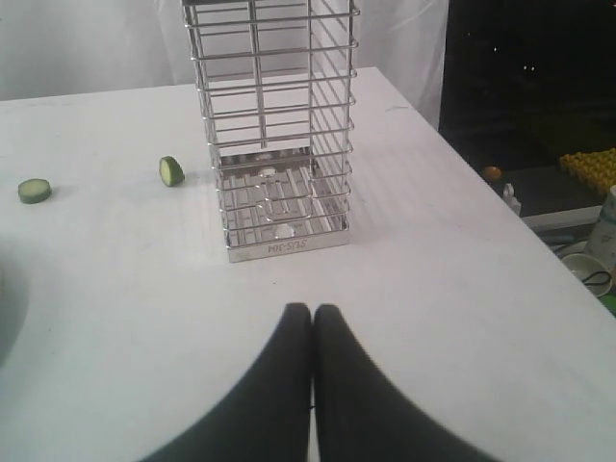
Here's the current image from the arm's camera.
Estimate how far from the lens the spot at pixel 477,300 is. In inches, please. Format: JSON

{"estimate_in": 13.8}

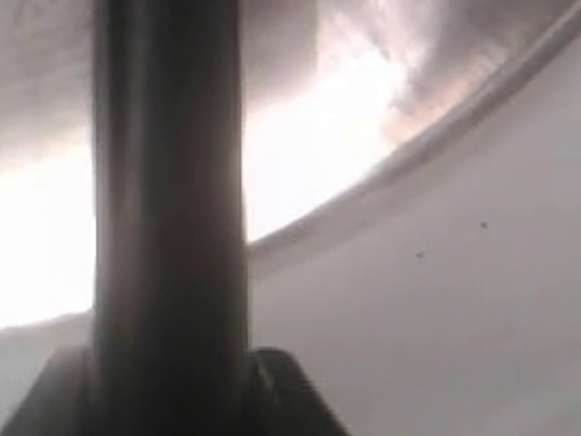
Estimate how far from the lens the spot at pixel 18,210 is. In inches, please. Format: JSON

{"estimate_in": 6.0}

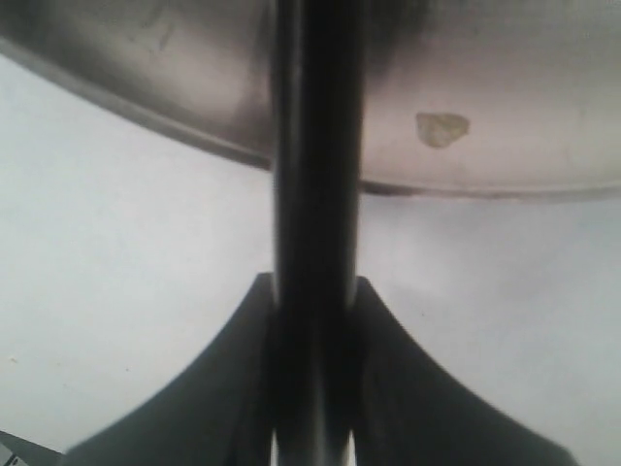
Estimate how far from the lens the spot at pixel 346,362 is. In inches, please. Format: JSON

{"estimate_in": 4.0}

